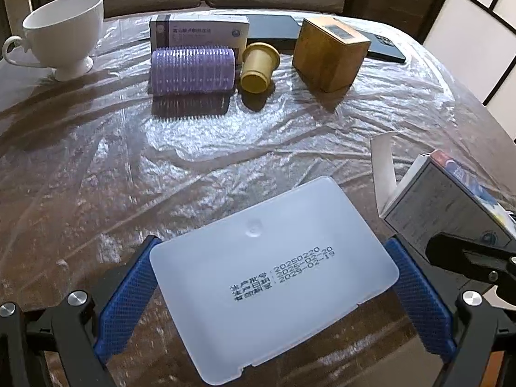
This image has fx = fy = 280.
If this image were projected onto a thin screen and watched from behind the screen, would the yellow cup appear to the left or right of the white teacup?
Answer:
Left
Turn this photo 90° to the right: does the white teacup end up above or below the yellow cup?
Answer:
Above
